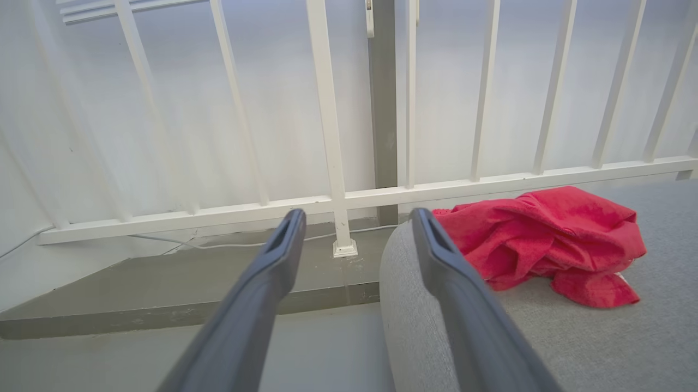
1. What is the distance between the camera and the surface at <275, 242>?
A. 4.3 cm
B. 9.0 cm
B
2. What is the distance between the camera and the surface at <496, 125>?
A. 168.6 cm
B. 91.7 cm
B
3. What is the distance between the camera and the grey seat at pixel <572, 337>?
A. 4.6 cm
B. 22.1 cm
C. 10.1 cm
B
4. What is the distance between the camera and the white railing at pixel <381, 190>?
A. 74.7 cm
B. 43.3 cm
A
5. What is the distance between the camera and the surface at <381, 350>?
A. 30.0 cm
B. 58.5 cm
B
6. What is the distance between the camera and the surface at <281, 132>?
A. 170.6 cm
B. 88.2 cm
B
